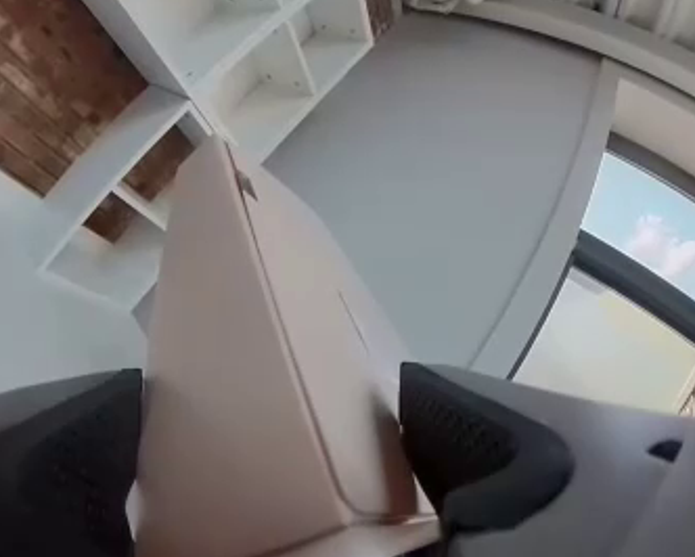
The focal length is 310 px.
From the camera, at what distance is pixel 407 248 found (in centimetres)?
98.2

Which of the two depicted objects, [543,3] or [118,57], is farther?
[543,3]

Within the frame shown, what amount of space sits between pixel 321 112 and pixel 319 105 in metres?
0.050

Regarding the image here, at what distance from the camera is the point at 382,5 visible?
4.021 feet

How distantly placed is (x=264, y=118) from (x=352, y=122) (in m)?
0.475

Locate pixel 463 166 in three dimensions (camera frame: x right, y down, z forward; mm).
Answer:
(409, -370, 1042)

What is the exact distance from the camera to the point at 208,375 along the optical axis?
0.077 metres

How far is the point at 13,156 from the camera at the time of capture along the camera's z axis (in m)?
0.465

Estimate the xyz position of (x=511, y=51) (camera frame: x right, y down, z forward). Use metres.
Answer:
(0.807, -0.987, 1.189)

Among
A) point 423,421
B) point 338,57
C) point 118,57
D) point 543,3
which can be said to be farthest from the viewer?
point 543,3

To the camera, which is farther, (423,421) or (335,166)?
(335,166)

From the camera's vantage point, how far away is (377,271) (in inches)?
38.38

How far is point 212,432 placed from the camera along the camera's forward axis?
0.225 ft

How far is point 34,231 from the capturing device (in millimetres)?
501

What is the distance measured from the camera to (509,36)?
1.223 metres

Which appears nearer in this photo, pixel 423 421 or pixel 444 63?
pixel 423 421

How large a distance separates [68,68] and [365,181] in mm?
966

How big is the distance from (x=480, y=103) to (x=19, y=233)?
1.559 metres

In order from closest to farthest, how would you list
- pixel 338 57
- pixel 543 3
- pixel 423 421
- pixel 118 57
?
pixel 423 421 < pixel 118 57 < pixel 338 57 < pixel 543 3

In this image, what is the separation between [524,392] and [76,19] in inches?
37.43

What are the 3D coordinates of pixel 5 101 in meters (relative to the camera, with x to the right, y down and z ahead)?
(-0.764, -0.376, 0.381)

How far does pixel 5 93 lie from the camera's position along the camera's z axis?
370 millimetres

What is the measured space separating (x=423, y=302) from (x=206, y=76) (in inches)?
31.69
